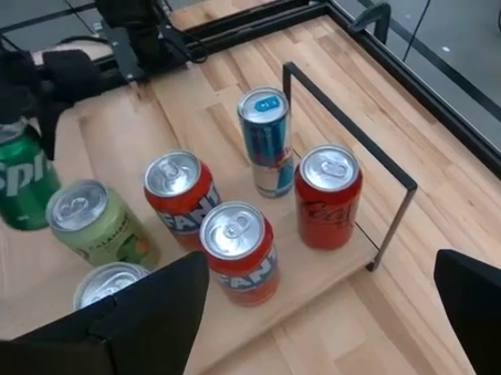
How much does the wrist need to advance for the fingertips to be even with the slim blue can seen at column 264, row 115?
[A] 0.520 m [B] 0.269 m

[B] 0.269 m

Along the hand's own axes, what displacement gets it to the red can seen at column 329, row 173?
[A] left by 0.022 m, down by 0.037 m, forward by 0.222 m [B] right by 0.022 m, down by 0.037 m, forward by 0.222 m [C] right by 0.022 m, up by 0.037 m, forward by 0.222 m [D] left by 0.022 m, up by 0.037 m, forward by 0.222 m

[B] right by 0.022 m, down by 0.037 m, forward by 0.222 m

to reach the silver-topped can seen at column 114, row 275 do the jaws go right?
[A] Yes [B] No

[B] No

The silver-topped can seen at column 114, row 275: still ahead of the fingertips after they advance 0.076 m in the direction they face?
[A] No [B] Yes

[B] Yes

